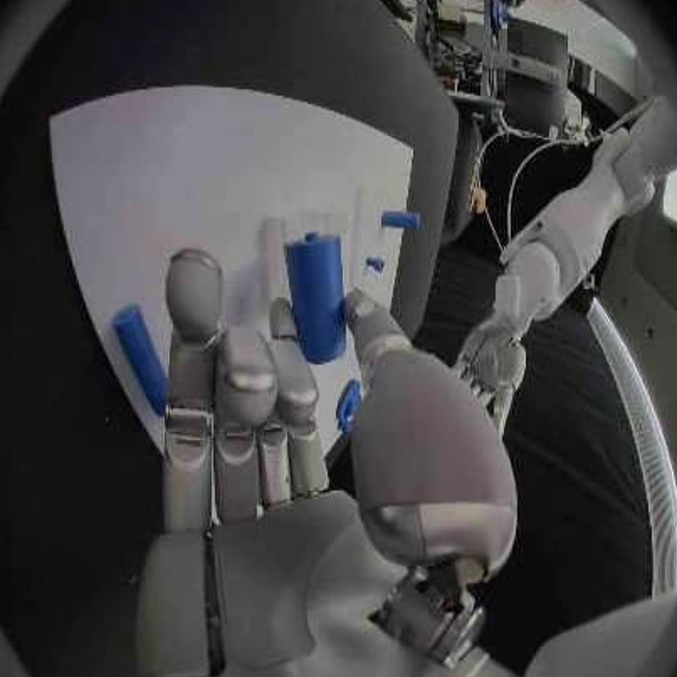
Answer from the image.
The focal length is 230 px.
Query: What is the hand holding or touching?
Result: A blue cylinder
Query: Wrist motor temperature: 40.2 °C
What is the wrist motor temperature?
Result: 40.2 °C
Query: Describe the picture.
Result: A grey robotic hand reaches around a blue cylinder above a white board with other blue parts, while another robot arm is visible to the right.
Query: Is the spot at <202, 162> farther from the camera than the spot at <152, 528>, or is it the other way around?
Result: The spot at <152, 528>
Query: Of the two, the spot at <160, 256> and the spot at <430, 343>, which one is farther back?
Result: The spot at <430, 343>
Query: The board located at <183, 182> is less than 20 centimetres from camera, true? True or false?
Result: True
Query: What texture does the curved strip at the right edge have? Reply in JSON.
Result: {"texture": "ribbed"}
Query: So how far away from us is the cylinder located at <314, 293> in this picture? (Unit: centimetres) No need to be exact.
Result: 12 centimetres
